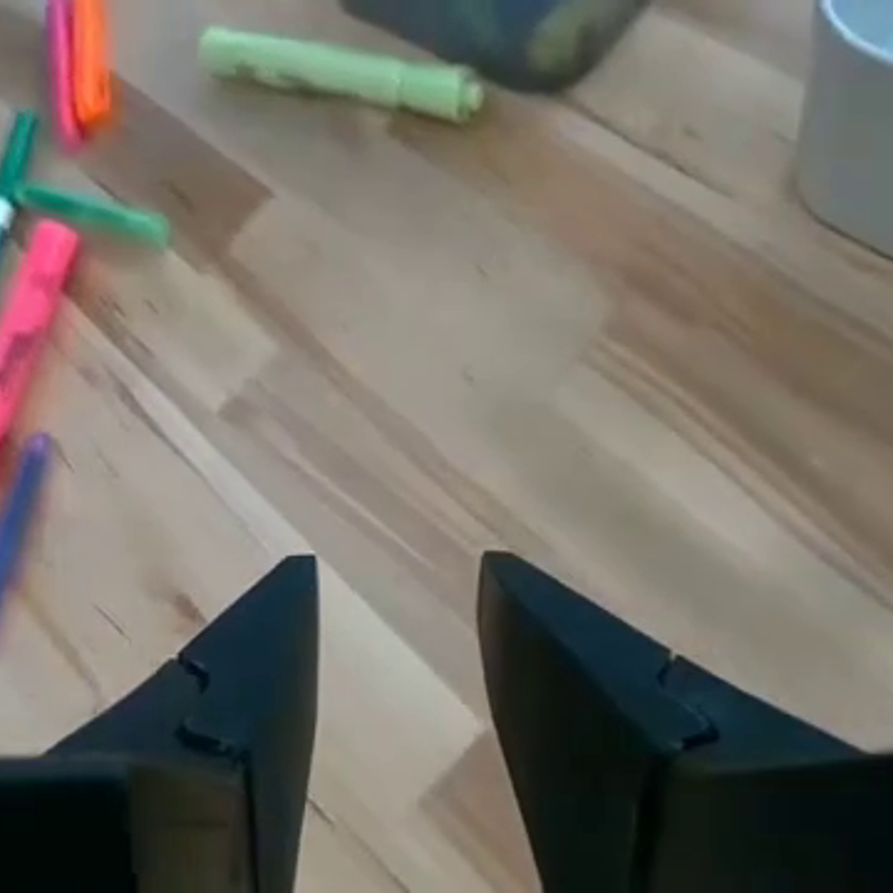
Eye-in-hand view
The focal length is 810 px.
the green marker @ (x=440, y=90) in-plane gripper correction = right: 3 cm and up: 8 cm
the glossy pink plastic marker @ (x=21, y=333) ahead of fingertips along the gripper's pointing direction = 22 cm
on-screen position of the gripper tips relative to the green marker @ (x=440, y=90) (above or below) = below
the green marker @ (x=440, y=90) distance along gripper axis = 22 cm
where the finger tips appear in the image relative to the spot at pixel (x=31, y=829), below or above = above
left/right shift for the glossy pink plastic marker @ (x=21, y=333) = left: 14 cm
